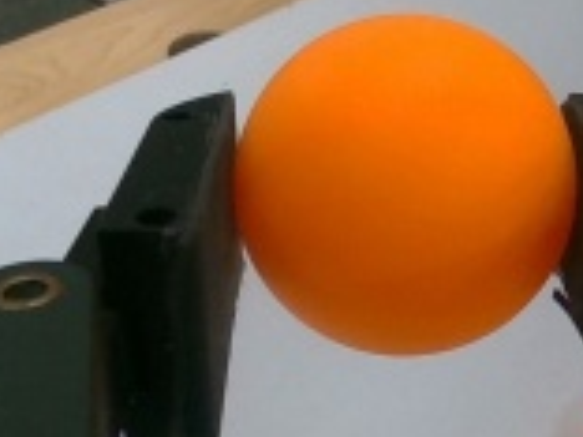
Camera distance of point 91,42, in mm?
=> ~515 mm.
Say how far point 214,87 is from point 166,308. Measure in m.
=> ~0.375 m.
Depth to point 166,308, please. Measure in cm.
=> ~8.2 cm.
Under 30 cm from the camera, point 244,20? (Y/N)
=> N.
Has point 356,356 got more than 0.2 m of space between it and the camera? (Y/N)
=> Y.
